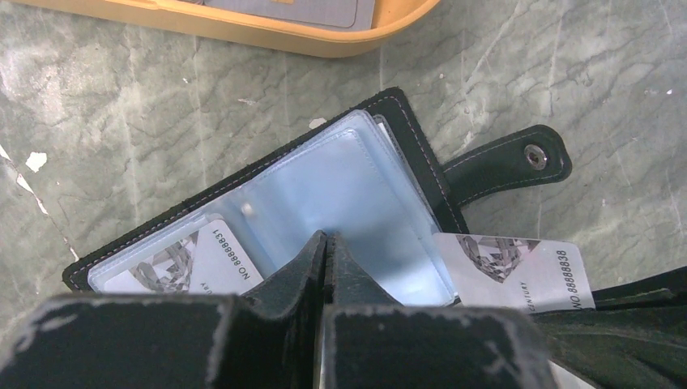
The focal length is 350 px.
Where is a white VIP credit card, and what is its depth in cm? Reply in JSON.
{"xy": [523, 275], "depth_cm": 12.3}
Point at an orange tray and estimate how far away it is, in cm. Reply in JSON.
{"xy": [172, 15], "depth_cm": 10.9}
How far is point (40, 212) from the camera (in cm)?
14.2
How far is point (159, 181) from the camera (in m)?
0.144
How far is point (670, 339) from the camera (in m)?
0.089
